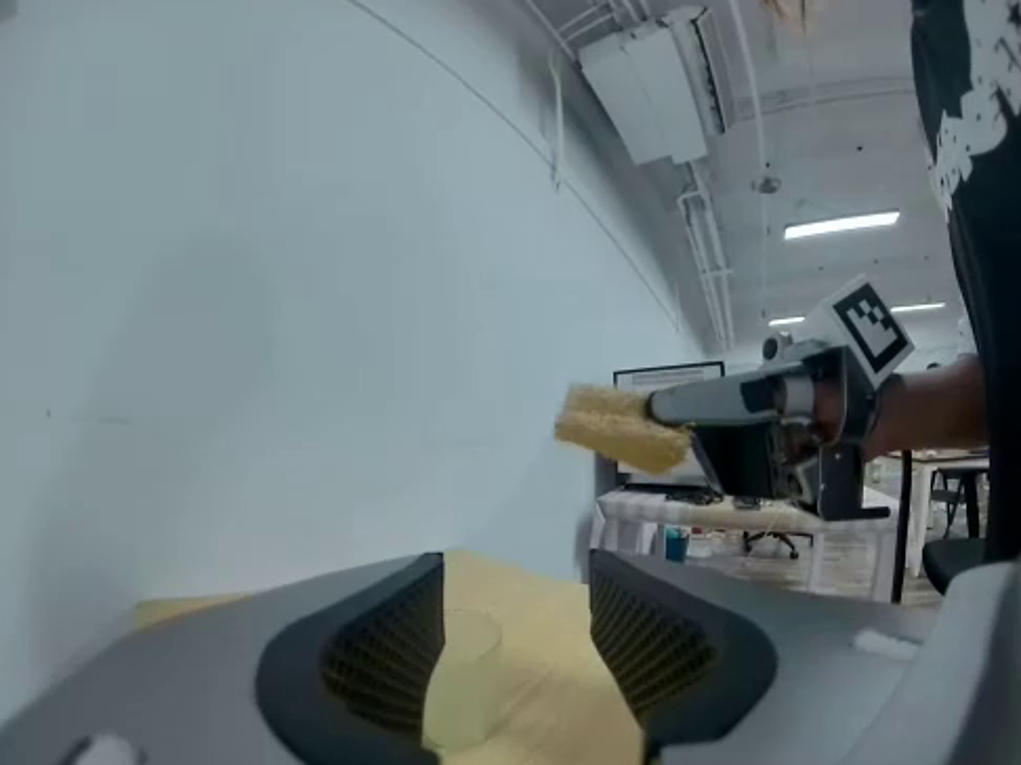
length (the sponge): 3.3 in
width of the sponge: 1.9 in
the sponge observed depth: 7.8 in
